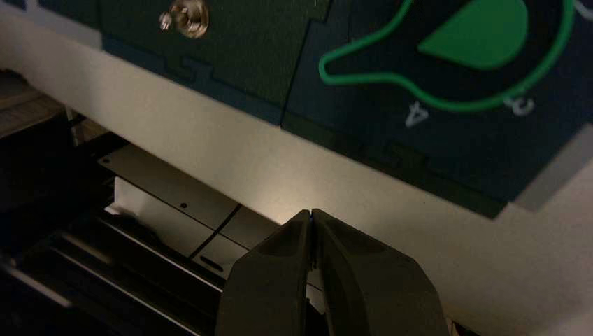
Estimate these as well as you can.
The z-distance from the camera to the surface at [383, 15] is 10.0 cm.
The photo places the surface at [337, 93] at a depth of 11.8 cm.
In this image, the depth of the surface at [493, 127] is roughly 10.4 cm.
